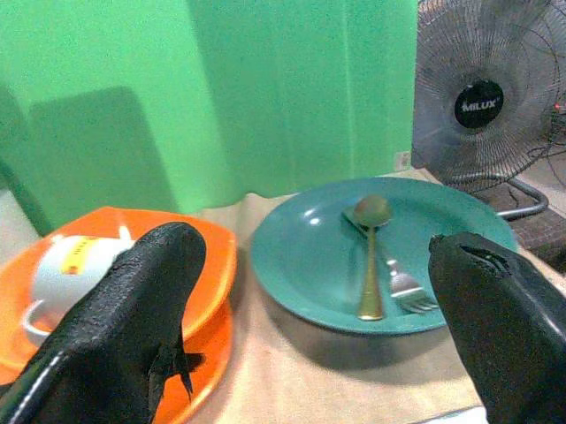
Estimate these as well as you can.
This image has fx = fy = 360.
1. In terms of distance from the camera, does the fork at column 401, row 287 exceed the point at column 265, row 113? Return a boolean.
false
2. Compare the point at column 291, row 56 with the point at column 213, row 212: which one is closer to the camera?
the point at column 291, row 56
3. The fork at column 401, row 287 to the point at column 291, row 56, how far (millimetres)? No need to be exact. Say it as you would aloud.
two hundred eighty-six millimetres
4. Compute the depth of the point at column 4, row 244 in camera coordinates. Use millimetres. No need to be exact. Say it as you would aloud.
four hundred ten millimetres
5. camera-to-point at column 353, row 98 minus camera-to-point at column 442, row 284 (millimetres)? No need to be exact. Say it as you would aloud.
three hundred fifty-nine millimetres
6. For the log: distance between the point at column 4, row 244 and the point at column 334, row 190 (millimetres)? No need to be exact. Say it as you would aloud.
three hundred eighty-five millimetres
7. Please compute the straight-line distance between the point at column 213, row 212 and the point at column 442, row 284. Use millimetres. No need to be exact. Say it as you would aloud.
four hundred eighteen millimetres
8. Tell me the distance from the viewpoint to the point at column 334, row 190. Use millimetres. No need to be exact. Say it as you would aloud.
four hundred twenty-eight millimetres
